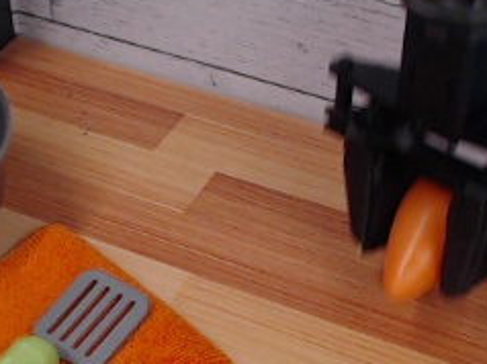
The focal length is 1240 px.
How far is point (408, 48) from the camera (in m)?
0.41
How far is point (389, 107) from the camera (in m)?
0.43
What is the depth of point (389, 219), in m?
0.47
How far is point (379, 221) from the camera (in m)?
0.47
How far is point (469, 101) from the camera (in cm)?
40.9
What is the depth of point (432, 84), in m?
0.41
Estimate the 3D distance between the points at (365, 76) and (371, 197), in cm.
4.4
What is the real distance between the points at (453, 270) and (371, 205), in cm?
4.1
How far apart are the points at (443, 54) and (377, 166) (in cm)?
5.8
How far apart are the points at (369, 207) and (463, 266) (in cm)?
4.5
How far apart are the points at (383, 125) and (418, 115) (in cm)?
2.5
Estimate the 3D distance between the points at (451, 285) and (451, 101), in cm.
7.0
